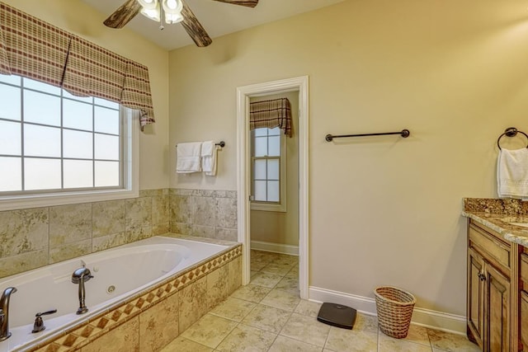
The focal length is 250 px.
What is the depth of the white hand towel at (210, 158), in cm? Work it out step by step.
Endpoints: (209, 140), (208, 175)
Actual size ≈ 37.8 cm
Size in the image = √((209 − 208)² + (175 − 140)²) = 35 px
Depth = focal length × actual size ÷ size in the image = 250 × 37.8 ÷ 35 = 270.0 cm
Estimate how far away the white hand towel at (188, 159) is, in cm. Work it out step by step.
Endpoints: (188, 142), (188, 173)
Actual size ≈ 35.0 cm
Size in the image = 173 − 142 = 31 px
Depth = focal length × actual size ÷ size in the image = 250 × 35.0 ÷ 31 = 282.3 cm
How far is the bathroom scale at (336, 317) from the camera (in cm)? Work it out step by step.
Endpoints: (318, 310), (355, 320)
Actual size ≈ 30.8 cm
Size in the image = √((355 − 318)² + (320 − 310)²) = 38 px
Depth = focal length × actual size ÷ size in the image = 250 × 30.8 ÷ 38 = 202.6 cm
